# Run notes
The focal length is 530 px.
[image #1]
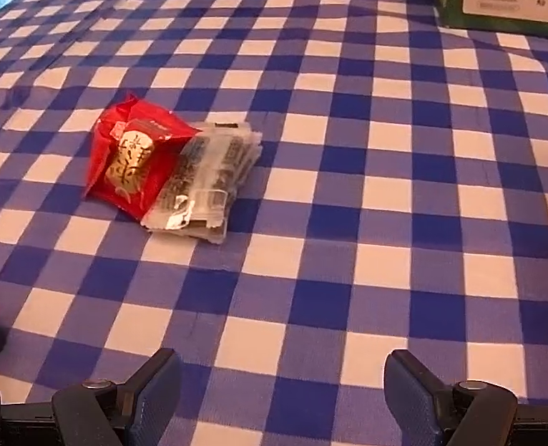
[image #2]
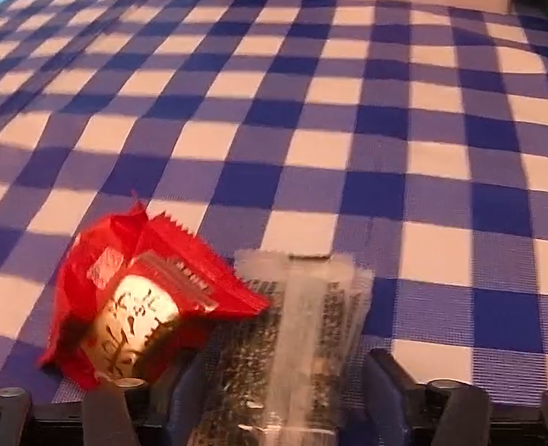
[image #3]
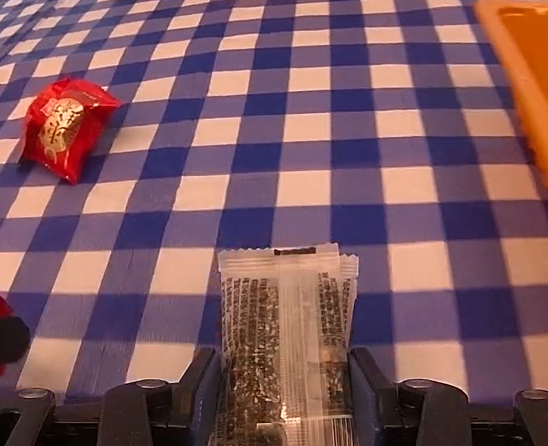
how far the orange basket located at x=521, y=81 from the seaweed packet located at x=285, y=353 Approximately 17.3 centimeters.
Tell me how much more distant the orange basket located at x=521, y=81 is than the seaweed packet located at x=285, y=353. Looks like 8.6 centimeters.
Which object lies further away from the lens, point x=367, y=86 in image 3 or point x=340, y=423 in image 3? The more distant is point x=367, y=86 in image 3.
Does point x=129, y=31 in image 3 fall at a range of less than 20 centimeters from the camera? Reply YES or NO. NO.
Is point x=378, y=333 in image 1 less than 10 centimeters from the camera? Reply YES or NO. NO.
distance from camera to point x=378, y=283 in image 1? Its depth is about 26.0 centimeters.
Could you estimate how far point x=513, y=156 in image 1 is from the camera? Looks like 32.2 centimeters.
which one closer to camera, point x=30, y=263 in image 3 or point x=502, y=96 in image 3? Point x=30, y=263 in image 3 is nearer the lens.
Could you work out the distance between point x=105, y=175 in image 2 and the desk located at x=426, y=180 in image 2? Just about 15.2 centimeters.
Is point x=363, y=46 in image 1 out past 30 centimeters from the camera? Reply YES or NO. YES.
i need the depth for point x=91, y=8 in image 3 I'd say 52.1 centimeters.
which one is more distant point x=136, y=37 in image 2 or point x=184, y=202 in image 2 Point x=136, y=37 in image 2 is further.
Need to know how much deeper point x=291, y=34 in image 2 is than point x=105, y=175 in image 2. 9.3 centimeters behind.
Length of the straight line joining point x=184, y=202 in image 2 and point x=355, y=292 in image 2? The distance is about 9.5 centimeters.
